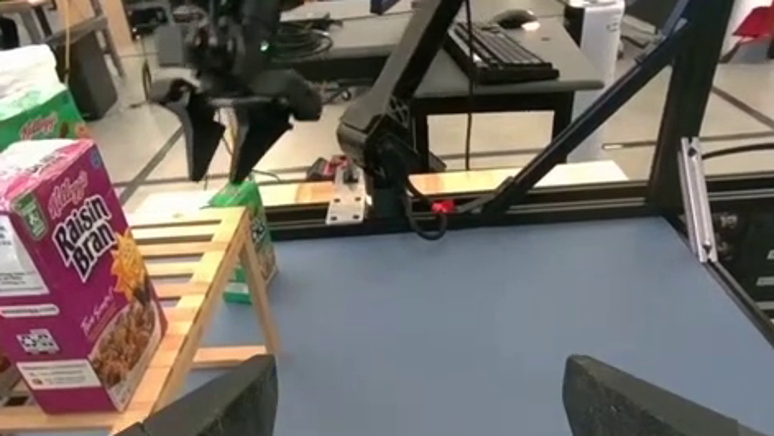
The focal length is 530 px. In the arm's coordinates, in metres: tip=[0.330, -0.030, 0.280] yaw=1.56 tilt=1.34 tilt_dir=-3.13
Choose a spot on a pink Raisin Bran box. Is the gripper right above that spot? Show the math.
Pink Raisin Bran box: at (28, 227)
Going straight down, the gripper lands: below the image
Error right in the image ≈ -0.150 m
Error up in the image ≈ 0.106 m
Image right, in the arm's axes = (cos(yaw), sin(yaw)) = (cos(1.56), sin(1.56)) = (0.011, 1.000)
Image up, in the arm's axes = (-sin(yaw), cos(yaw)) = (-1.000, 0.011)
Move = error right × image right + error up × image up = -0.150 × (0.011, 1.000) + 0.106 × (-1.000, 0.011) = (-0.108, -0.149) m
Target = tip + move = (0.330, -0.030) + (-0.108, -0.149) = (0.222, -0.179) m
Distance to move = √((-0.108)² + (-0.149)²) = 0.184 m
Lined up (within 0.02 m)? 0.184 ≥ 0.02, so no
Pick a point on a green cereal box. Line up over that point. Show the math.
Green cereal box: at (35, 114)
Going straight down, the gripper lands: below the image
Error right in the image ≈ -0.221 m
Error up in the image ≈ 0.246 m
Image right, in the arm's axes = (cos(yaw), sin(yaw)) = (cos(1.56), sin(1.56)) = (0.011, 1.000)
Image up, in the arm's axes = (-sin(yaw), cos(yaw)) = (-1.000, 0.011)
Move = error right × image right + error up × image up = -0.221 × (0.011, 1.000) + 0.246 × (-1.000, 0.011) = (-0.248, -0.218) m
Target = tip + move = (0.330, -0.030) + (-0.248, -0.218) = (0.082, -0.248) m
Distance to move = √((-0.248)² + (-0.218)²) = 0.330 m
Lined up already (within 0.02 m)? 0.330 ≥ 0.02, so no
